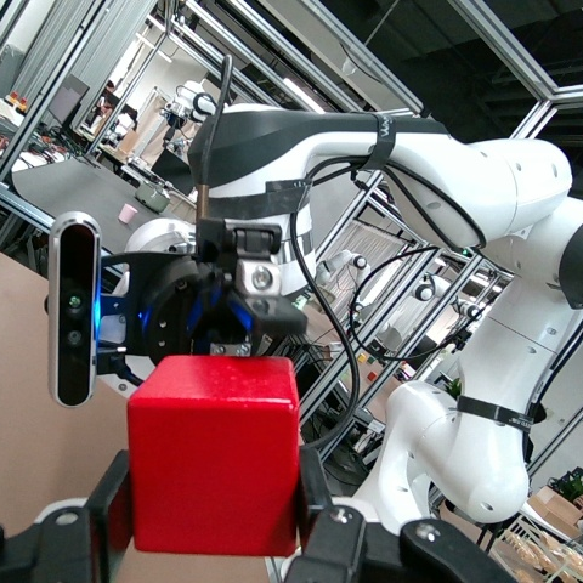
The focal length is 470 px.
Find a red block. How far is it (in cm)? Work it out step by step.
Location: (213, 419)
Opposite edges: (130, 456), (298, 456)
Span in pixels = 298 - 130 = 168 px
Actual span ≈ 4.9 cm
Distance from the camera = focal length · actual span / span in pixels = 470 · 4.9 / 168 = 13.7 cm
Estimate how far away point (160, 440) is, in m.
0.135
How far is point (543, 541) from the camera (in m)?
1.680
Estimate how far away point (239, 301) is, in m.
0.216
